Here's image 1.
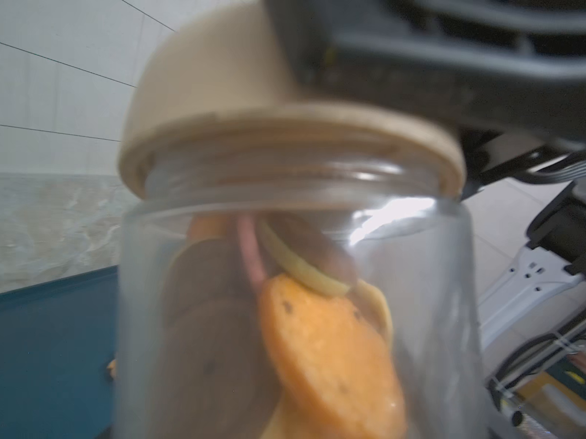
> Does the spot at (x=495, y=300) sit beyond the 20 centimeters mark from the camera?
yes
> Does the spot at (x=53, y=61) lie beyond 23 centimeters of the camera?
yes
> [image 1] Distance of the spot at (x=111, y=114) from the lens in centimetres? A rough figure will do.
The depth is 54 centimeters.
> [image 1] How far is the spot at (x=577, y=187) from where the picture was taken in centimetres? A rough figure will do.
Around 31 centimeters.
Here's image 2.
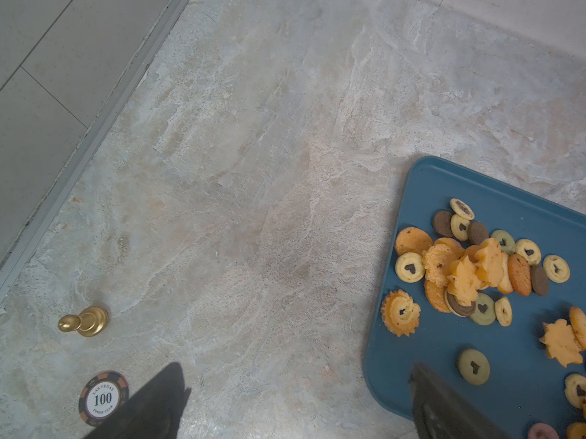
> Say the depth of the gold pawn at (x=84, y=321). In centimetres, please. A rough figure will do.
I'd say 22 centimeters.
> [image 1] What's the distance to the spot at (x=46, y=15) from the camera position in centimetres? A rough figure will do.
I'd say 41 centimeters.
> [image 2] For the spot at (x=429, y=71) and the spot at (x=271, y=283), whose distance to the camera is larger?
Farther: the spot at (x=429, y=71)
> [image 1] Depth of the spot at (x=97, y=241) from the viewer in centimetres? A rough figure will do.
Looks like 42 centimeters.
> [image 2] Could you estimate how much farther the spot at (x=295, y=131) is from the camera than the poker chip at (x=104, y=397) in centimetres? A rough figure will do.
I'd say 9 centimeters.
